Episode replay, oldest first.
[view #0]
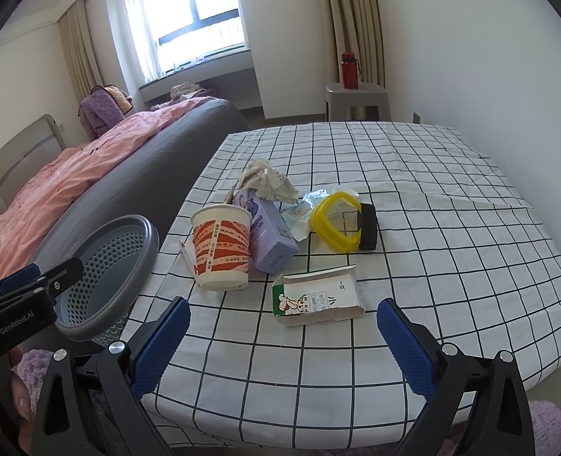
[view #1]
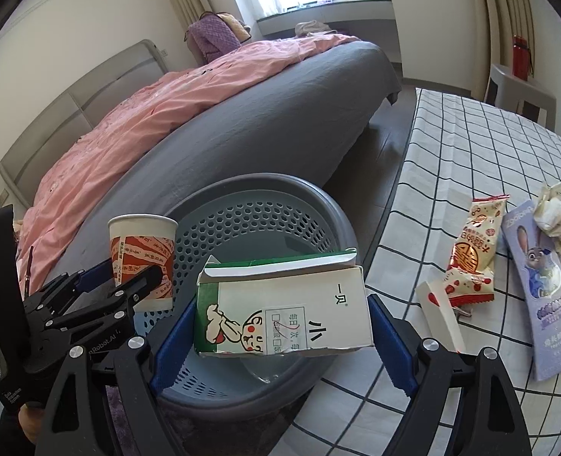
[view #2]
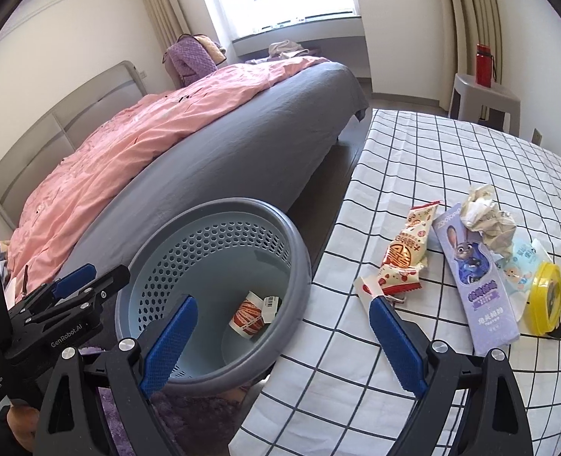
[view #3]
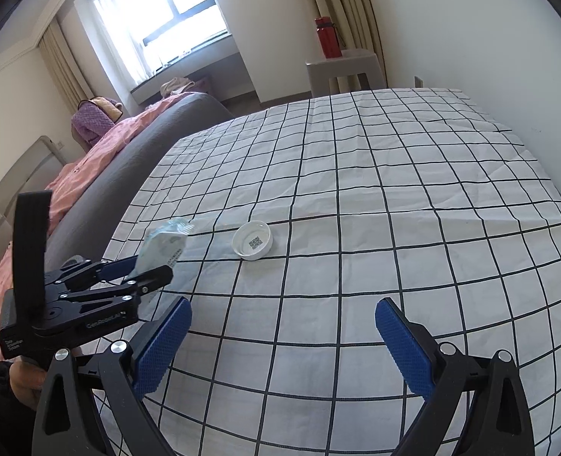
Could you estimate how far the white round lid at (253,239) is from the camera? approx. 234mm
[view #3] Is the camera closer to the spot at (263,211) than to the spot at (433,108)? yep
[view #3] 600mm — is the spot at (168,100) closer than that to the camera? nope
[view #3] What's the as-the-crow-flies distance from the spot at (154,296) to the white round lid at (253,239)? approx. 130mm
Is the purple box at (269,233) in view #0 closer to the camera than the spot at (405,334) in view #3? nope
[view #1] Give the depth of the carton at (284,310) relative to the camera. approx. 96mm
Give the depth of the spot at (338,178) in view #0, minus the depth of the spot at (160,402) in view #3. 252mm
